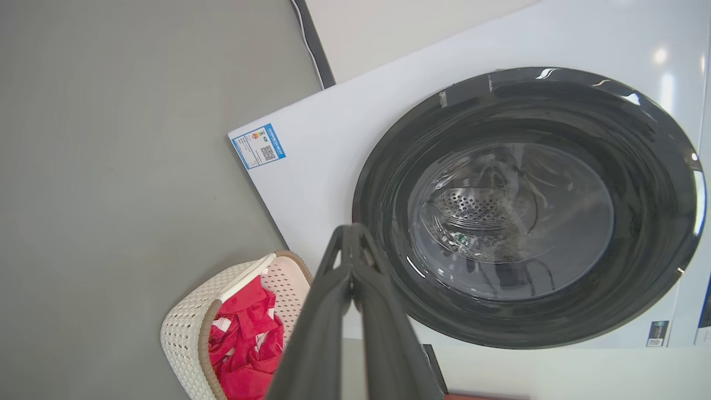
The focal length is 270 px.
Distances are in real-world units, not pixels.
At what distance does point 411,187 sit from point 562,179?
22.6 centimetres

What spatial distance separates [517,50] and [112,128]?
566 mm

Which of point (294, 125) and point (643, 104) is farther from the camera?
point (294, 125)

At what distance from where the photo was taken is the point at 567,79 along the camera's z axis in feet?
1.074

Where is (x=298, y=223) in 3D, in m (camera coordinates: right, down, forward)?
(-0.125, 0.022, 0.584)

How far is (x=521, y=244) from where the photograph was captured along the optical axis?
0.491 m

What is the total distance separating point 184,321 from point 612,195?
2.007ft

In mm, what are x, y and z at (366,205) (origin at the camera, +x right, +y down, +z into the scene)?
(19, -13, 487)

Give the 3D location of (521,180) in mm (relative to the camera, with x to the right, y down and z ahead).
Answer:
(271, -53, 437)

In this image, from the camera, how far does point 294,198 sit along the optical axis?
21.85 inches

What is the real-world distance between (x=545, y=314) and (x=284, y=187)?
0.541 metres

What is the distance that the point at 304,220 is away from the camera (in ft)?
1.886

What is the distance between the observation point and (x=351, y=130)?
1.502ft

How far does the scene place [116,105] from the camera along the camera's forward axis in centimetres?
37.5

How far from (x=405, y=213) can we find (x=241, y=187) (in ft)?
1.145

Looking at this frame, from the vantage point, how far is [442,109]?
1.243ft

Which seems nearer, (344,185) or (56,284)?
(56,284)

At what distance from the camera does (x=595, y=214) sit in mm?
393

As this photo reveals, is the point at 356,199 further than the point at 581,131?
Yes

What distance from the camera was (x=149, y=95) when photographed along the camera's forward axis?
0.423m

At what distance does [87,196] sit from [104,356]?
0.677 ft
